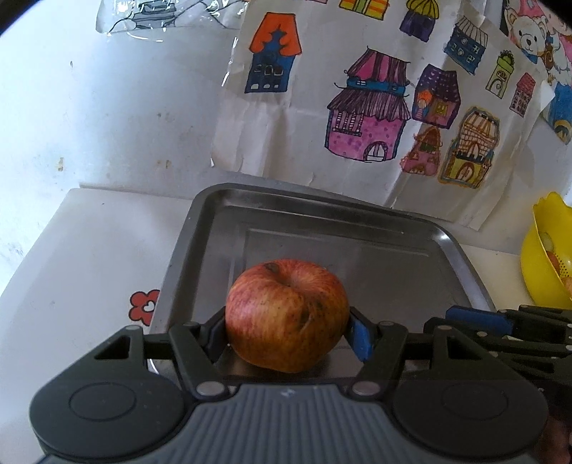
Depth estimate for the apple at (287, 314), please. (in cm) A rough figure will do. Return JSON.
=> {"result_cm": 11}
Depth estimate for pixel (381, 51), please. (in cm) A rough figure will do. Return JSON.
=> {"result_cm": 18}
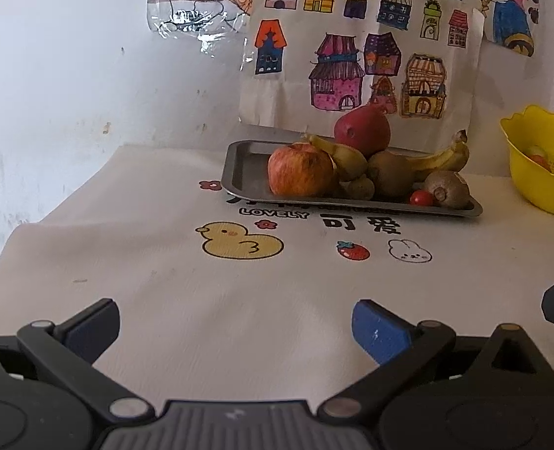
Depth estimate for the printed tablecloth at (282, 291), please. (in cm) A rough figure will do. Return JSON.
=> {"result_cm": 24}
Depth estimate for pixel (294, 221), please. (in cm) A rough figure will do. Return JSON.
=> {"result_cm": 34}
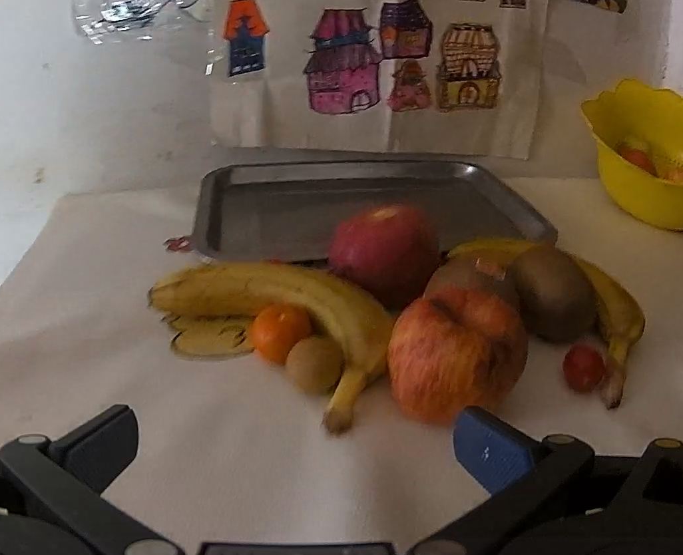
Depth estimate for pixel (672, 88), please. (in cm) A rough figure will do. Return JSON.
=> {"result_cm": 54}
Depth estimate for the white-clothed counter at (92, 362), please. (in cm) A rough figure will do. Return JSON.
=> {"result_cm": 26}
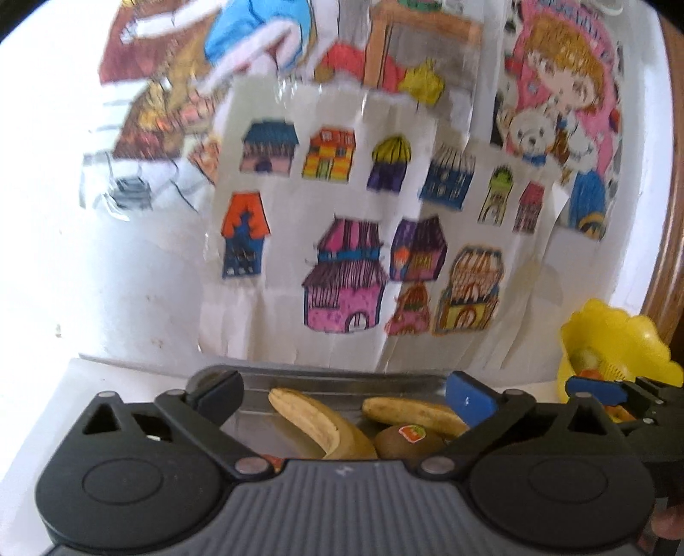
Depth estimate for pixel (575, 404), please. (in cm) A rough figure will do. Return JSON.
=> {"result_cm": 8}
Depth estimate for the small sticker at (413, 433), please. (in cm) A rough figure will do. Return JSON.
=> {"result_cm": 23}
